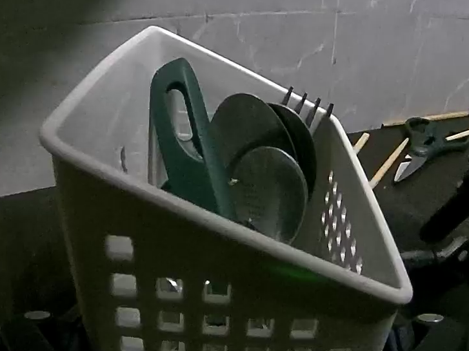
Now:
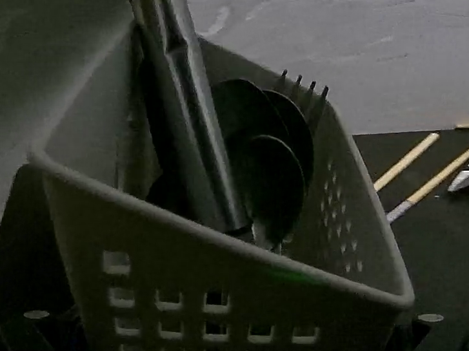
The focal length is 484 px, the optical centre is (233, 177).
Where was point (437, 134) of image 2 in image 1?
[368, 133]
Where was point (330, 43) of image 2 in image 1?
[270, 56]
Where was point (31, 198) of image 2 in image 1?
[0, 233]
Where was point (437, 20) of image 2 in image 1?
[364, 27]
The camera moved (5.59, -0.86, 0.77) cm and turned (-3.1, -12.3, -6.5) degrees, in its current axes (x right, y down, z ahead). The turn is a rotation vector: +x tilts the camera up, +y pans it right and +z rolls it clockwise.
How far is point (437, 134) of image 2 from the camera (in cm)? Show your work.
In image 1: (368, 133)
Lens distortion: too large to triangulate
Estimated depth ≈ 47.1 cm
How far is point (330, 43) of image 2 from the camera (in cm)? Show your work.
In image 1: (270, 56)
Lens distortion: too large to triangulate
Estimated depth ≈ 41.7 cm
